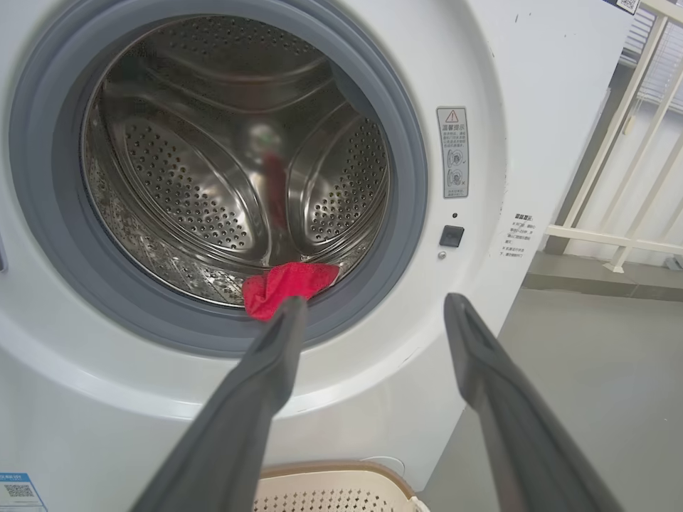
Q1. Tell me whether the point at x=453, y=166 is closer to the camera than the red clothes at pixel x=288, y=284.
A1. Yes

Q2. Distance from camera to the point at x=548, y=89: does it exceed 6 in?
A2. Yes

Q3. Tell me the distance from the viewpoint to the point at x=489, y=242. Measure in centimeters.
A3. Roughly 33.9 cm

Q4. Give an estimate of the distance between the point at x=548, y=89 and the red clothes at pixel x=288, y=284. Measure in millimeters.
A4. Roughly 317 mm

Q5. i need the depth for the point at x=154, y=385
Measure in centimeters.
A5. Roughly 38.1 cm

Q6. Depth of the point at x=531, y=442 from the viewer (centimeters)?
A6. Roughly 5.6 cm

